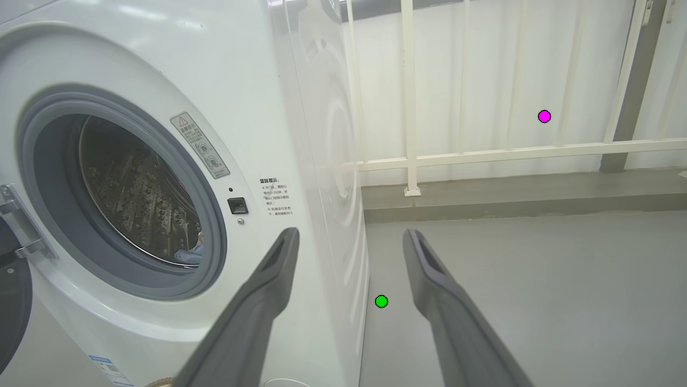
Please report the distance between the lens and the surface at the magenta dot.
around 95.2 centimetres
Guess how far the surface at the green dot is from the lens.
around 70.8 centimetres
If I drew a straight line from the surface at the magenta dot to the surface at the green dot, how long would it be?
around 90.5 centimetres
